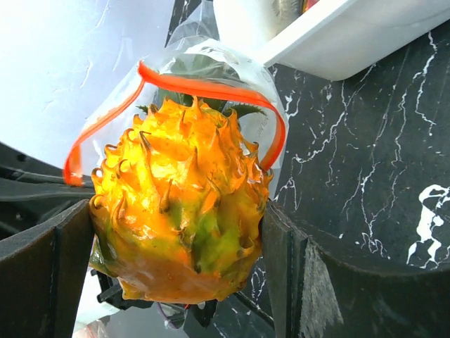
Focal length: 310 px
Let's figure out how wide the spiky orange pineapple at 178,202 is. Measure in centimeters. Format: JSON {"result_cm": 7.6}
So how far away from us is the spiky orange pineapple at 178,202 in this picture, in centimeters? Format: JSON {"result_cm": 12.0}
